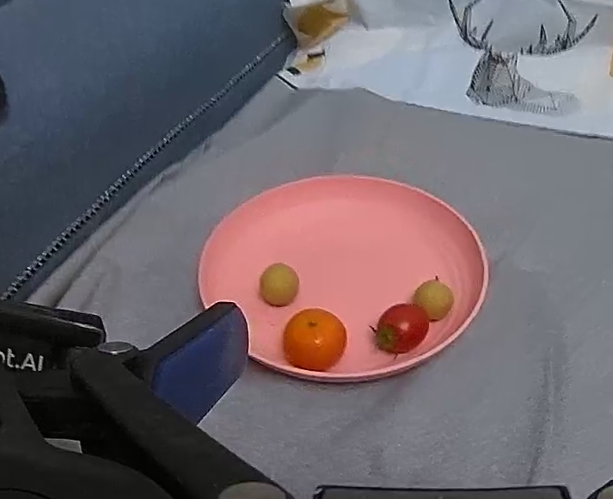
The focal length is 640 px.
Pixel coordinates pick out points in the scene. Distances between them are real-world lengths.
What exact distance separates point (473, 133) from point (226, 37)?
0.880ft

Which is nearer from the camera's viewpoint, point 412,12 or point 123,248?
point 123,248

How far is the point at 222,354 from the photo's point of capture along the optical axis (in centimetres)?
12.7

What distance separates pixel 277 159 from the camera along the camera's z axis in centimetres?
58.1

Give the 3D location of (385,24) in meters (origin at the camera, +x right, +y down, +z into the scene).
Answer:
(0.094, -0.280, 0.768)

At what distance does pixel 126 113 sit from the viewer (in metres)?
0.518

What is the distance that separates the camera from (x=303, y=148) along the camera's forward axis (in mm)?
595

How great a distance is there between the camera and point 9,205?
41.4cm

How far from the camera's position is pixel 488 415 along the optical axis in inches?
14.49

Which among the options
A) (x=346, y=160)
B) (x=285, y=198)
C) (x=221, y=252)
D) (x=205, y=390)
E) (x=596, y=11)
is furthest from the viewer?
(x=596, y=11)

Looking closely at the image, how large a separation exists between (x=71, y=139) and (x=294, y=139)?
224 mm

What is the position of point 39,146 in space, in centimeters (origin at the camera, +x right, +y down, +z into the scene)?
(-19.5, -6.6, 43.4)

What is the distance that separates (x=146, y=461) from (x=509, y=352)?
0.363m

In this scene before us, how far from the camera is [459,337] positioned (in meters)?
0.416

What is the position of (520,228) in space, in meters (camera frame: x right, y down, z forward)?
(0.170, -0.015, 0.495)

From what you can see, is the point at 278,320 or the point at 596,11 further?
the point at 596,11

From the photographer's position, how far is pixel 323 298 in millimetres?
450

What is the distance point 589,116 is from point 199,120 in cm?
39.6

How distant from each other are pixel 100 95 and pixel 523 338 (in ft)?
1.195

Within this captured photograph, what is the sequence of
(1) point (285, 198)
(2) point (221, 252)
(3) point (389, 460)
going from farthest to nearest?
(1) point (285, 198) > (2) point (221, 252) > (3) point (389, 460)

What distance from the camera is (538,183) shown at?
53.5 centimetres

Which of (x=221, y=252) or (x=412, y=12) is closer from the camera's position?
(x=221, y=252)

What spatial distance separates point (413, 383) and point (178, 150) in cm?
32.4
